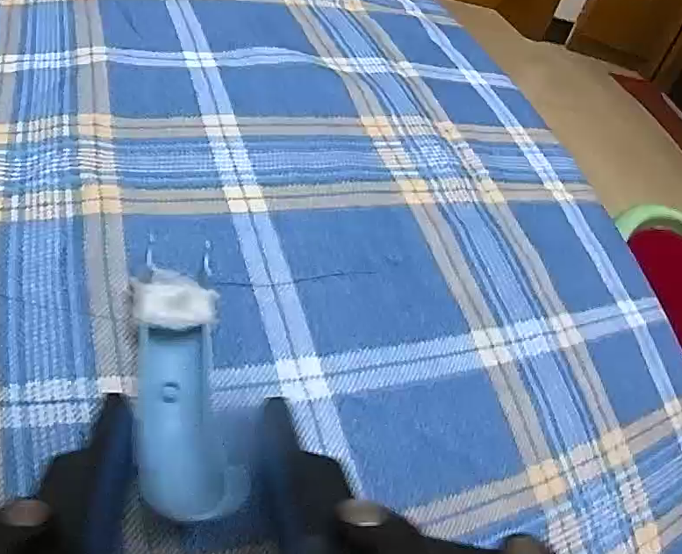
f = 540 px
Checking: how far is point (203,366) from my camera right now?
0.13 m.
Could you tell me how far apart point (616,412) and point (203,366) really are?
0.15 m.
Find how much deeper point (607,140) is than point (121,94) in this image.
1.51 m.
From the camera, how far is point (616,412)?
0.18 m.
